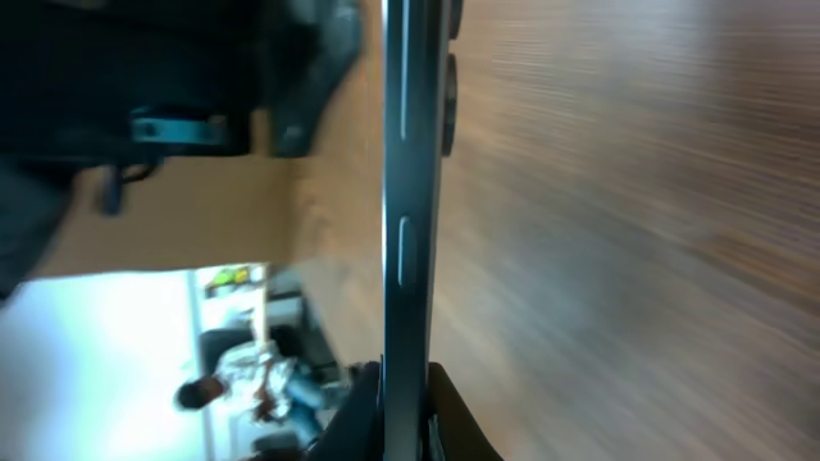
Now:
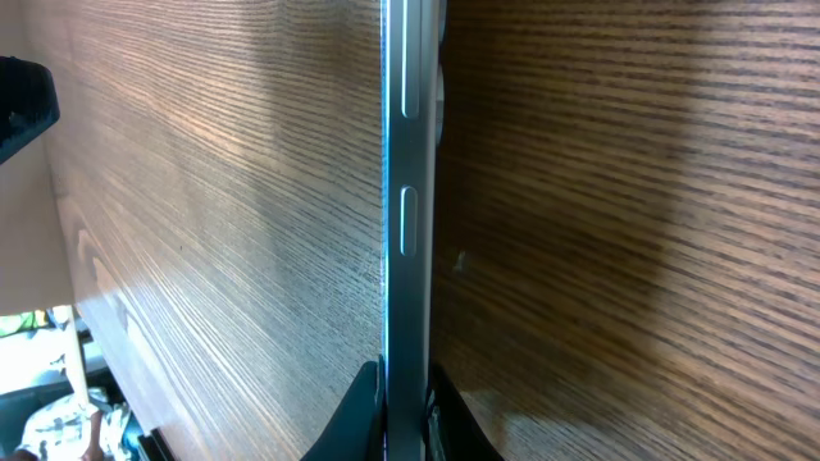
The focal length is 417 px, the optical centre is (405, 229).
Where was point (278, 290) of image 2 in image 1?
[516, 254]
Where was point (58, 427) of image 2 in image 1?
[243, 364]
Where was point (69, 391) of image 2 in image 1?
[252, 338]
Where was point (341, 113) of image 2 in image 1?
[604, 127]
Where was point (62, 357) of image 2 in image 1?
[250, 310]
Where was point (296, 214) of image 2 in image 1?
[546, 198]
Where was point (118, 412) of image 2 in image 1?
[285, 363]
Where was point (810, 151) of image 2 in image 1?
out of view
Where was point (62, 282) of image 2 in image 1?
[284, 245]
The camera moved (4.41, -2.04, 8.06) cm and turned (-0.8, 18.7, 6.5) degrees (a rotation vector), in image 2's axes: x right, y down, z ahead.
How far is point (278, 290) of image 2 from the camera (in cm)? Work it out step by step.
In image 1: (516, 254)
Lens distortion: small
Corrected for the turn = (516, 254) rotated by (0.8, -18.7, -6.5) degrees = (379, 243)
Parallax in x = 379 - 278 = 101 px
Pixels from centre = 379 - 405 = -26 px
Depth = (focal length · move right - pixels from centre · move ahead) / parallax = (417 · 4.41 - (-26) · 8.06) / 101 = (1838.97 - (-209.56)) / 101 = 2048.53 / 101 = 20.3 cm
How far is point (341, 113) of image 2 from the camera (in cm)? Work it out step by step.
In image 1: (604, 127)
Lens distortion: small
Corrected for the turn = (604, 127) rotated by (0.8, -18.7, -6.5) degrees = (444, 117)
Parallax in x = 444 - 341 = 103 px
Pixels from centre = 444 - 405 = 39 px
Depth = (focal length · move right - pixels from centre · move ahead) / parallax = (417 · 4.41 - 39 · 8.06) / 103 = (1838.97 - 314.34) / 103 = 1524.63 / 103 = 14.8 cm
